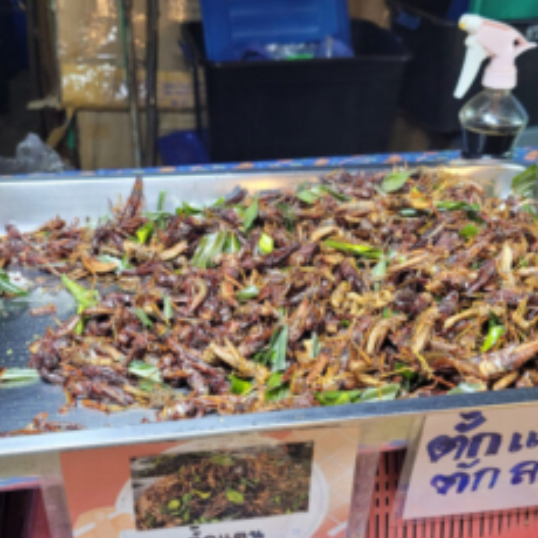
(1) How far into the scene is the white label card at (536,454), counting from the camera? (Unit: meters)
Solution: 0.543 m
(2) How far is it from the white label card at (536,454) over to the black plastic bin at (298,99)? (Unit: meters)
Solution: 0.925 m
(3) The black plastic bin at (298,99) is how far from the camera? (Unit: meters)
Solution: 1.350 m
